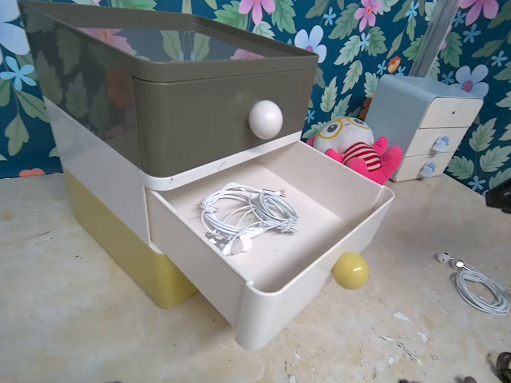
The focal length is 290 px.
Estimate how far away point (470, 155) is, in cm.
72.2
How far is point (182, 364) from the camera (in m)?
0.264
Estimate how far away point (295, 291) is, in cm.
18.9
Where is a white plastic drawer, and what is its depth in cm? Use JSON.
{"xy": [425, 138], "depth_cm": 57.6}
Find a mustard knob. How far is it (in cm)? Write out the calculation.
Location: (350, 271)
Opposite edges: (340, 285), (362, 257)
Size in the image = sqrt((362 - 340)^2 + (285 - 257)^2) = 36 px
Physical size ≈ 2.7 cm
Distance = focal length * physical size / size in the image = 290 * 2.7 / 36 = 21.8 cm
